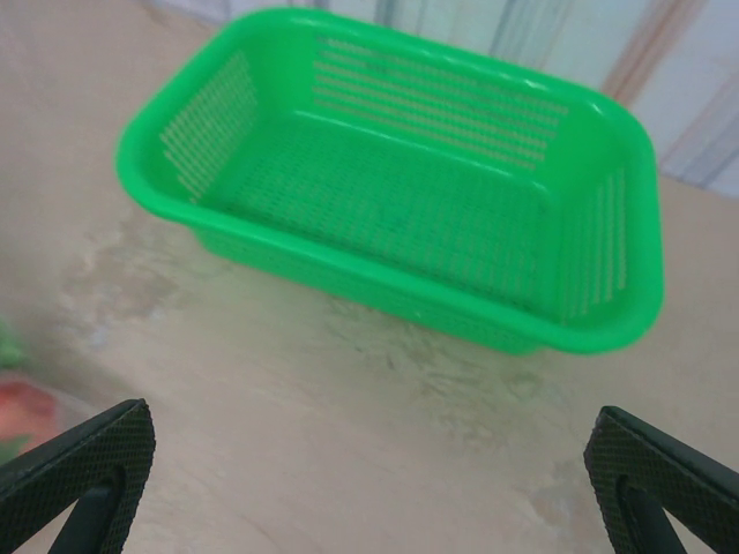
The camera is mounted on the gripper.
- Give me the range from the camera to the spot at pixel (170,488). Answer in a sentence.
- In this image, the depth of the spot at pixel (170,488) is roughly 11.1 in.
- So how far away from us is the basket at (404,196) in this picture? Answer in a sentence.
- The distance between the lens and the basket at (404,196) is 17.0 in.
- Would you say the spot at pixel (207,64) or the spot at pixel (124,90) is farther from the camera? Answer in a sentence.
- Between the spot at pixel (207,64) and the spot at pixel (124,90), the one lying at greater depth is the spot at pixel (124,90).
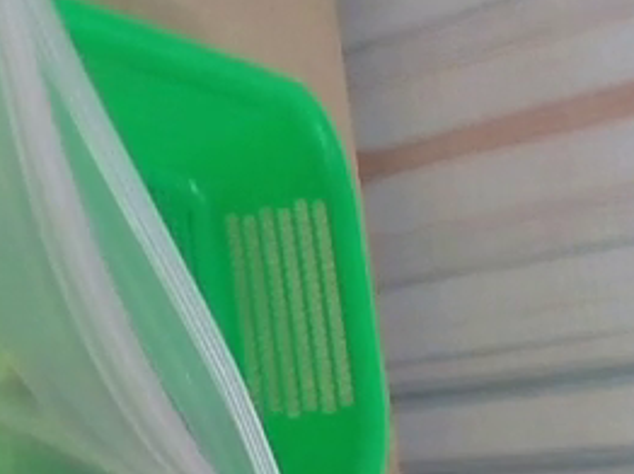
- Give me the range from the camera to the spot at pixel (284,412). Answer in a sentence.
- In this image, the depth of the spot at pixel (284,412) is roughly 23.5 in.
- So how far away from us is the spot at pixel (335,192) in this picture? Answer in a sentence.
- The distance between the lens and the spot at pixel (335,192) is 23.7 in.
- Would you say the spot at pixel (325,308) or the spot at pixel (468,49) is farther from the camera? Answer in a sentence.
- Between the spot at pixel (325,308) and the spot at pixel (468,49), the one lying at greater depth is the spot at pixel (468,49).
